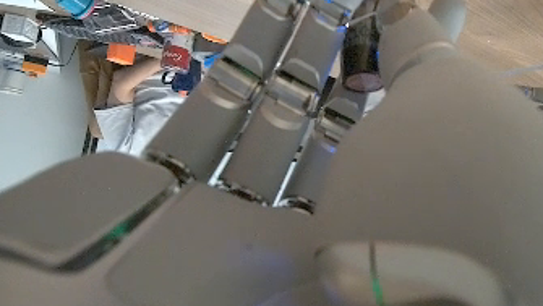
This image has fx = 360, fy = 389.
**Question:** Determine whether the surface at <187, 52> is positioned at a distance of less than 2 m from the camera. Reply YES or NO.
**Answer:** YES

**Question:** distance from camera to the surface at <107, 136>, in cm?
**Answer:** around 169.0 cm

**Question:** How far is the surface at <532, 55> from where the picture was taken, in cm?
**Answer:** around 43.7 cm

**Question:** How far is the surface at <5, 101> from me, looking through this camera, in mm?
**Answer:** around 2130 mm

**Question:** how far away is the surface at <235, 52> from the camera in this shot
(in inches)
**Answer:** around 4.4 in

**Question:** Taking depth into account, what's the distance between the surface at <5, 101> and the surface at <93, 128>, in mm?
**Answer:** around 613 mm

